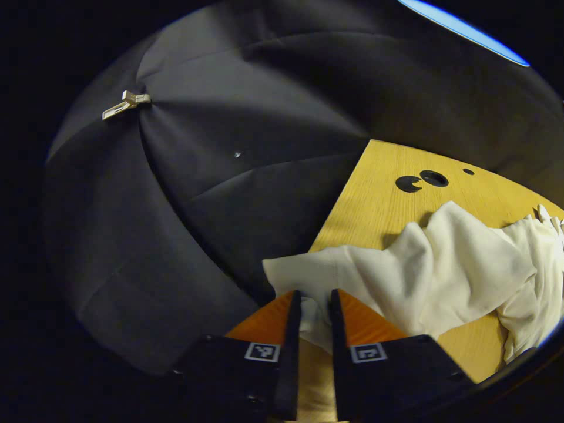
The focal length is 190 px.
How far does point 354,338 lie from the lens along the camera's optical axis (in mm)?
66

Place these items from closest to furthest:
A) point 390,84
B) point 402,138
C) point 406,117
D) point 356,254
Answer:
point 356,254 → point 390,84 → point 406,117 → point 402,138

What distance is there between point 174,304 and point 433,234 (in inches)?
20.84

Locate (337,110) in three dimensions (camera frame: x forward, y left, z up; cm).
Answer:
(33.2, -10.6, 24.4)

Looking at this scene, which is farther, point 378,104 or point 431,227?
point 378,104

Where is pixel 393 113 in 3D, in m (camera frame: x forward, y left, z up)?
(0.280, -0.212, 0.230)

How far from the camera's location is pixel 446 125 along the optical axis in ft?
0.738

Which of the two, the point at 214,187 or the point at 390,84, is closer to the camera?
the point at 390,84

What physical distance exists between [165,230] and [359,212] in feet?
1.342

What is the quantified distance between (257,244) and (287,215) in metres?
0.118

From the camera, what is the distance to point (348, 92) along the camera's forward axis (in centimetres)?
28.3

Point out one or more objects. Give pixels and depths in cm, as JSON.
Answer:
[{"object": "cream garment", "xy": [448, 264], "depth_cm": 11.8}]

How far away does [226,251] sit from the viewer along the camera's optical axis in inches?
18.78

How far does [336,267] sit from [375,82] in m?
0.357

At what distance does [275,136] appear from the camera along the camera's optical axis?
36.5 cm

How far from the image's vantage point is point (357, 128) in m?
0.359

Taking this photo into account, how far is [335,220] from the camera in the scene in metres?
0.225

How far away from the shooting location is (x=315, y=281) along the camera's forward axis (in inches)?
5.55
